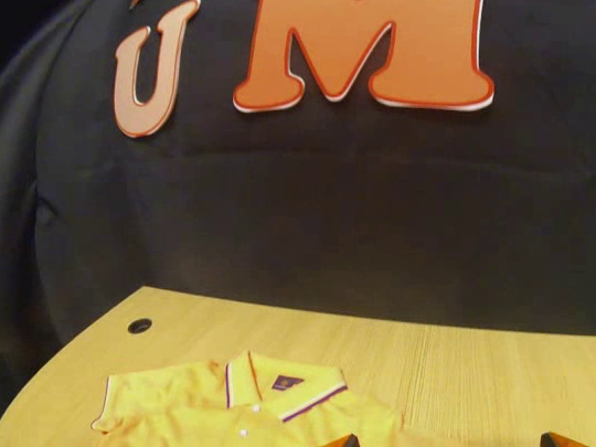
> Which sits closer to the camera, pixel column 417, row 194 or pixel column 288, row 242, in this frame?
Between pixel column 417, row 194 and pixel column 288, row 242, the one closer to the camera is pixel column 417, row 194.
> Between pixel column 157, row 319 and pixel column 579, row 411, what's the distance?
Taking depth into account, pixel column 157, row 319 and pixel column 579, row 411 are 728 millimeters apart.
> Tell me if pixel column 389, row 320 is nearer to the camera than 1200 millimeters.
Yes
> Say the depth of pixel column 451, row 295.
The depth at pixel column 451, row 295 is 482 millimeters.
> Estimate the distance between the camera and pixel column 579, row 411.
As far as I can tell, pixel column 579, row 411 is 258 millimeters from the camera.
> Pixel column 157, row 319 is how far from the camera?
The distance from the camera to pixel column 157, row 319 is 648 millimeters.
> Quick check: how far is pixel column 288, row 242 from pixel column 451, row 295?
The segment joining pixel column 288, row 242 and pixel column 451, row 295 has a length of 274 millimeters.
> How far from the camera would you say pixel column 391, row 246 is?
Pixel column 391, row 246 appears at a camera distance of 495 millimeters.
